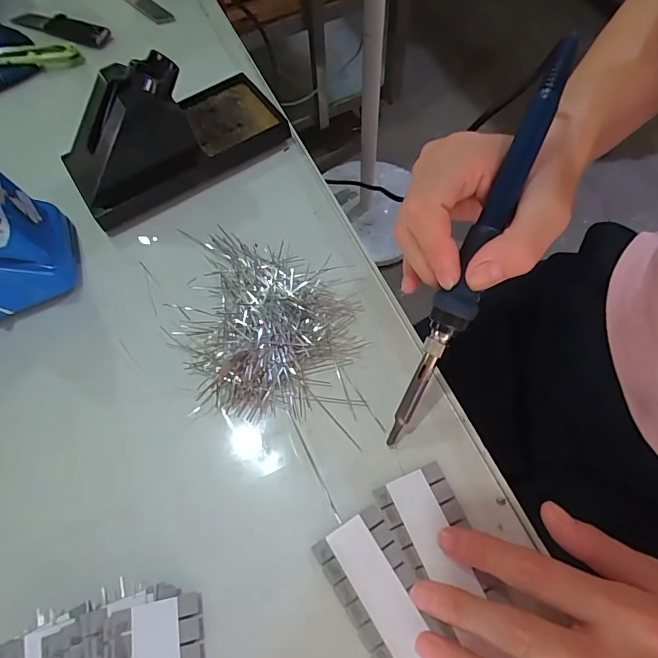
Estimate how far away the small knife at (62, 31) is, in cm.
43.1
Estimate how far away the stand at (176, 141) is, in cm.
32.2
